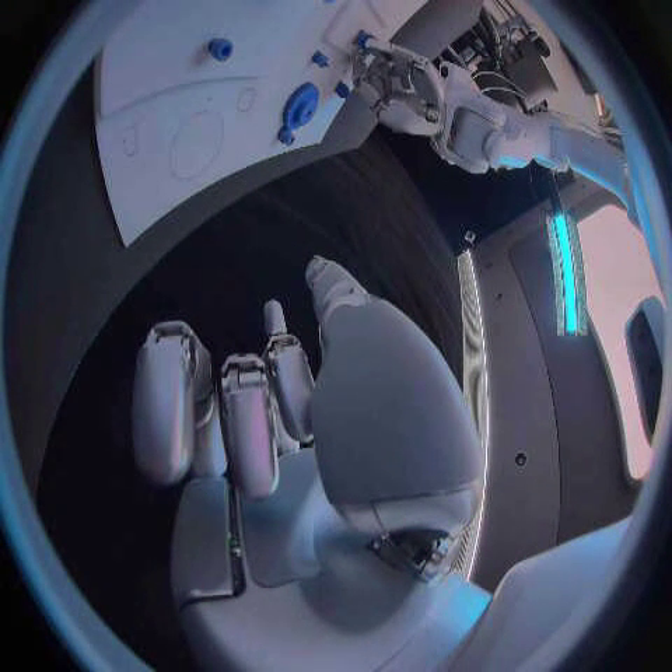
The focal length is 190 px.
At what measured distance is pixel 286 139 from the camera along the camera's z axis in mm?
213
